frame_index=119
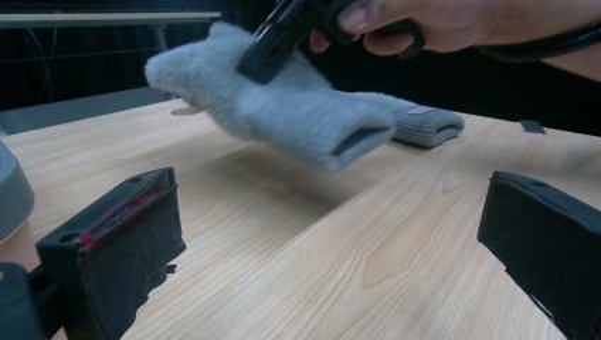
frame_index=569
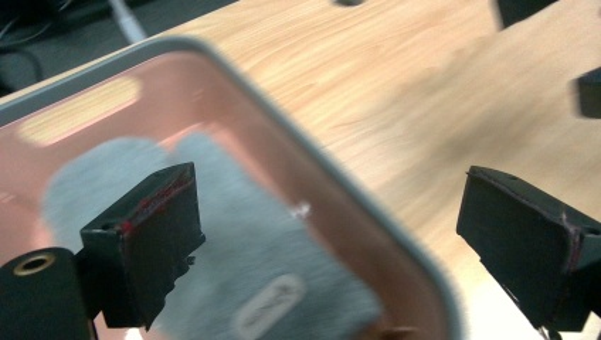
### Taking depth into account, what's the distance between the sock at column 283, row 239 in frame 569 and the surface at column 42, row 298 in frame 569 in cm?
The real-world distance between the sock at column 283, row 239 in frame 569 and the surface at column 42, row 298 in frame 569 is approximately 12.3 cm.

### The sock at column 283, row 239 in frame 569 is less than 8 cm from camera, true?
nope

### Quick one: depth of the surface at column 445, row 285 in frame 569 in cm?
The camera is separated from the surface at column 445, row 285 in frame 569 by 13.2 cm.

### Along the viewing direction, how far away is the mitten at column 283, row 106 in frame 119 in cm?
The z-distance from the camera to the mitten at column 283, row 106 in frame 119 is 19.8 cm.

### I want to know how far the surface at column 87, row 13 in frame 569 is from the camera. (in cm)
The z-distance from the camera to the surface at column 87, row 13 in frame 569 is 145.6 cm.

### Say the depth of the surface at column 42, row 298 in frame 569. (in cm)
The surface at column 42, row 298 in frame 569 sits 5.0 cm from the camera.

